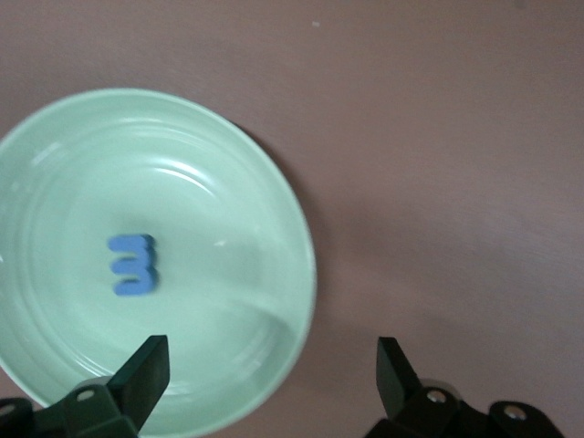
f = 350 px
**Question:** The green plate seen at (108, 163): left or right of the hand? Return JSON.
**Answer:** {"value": "left"}

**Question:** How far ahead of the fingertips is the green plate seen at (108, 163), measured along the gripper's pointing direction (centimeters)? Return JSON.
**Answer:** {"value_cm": 5.2}

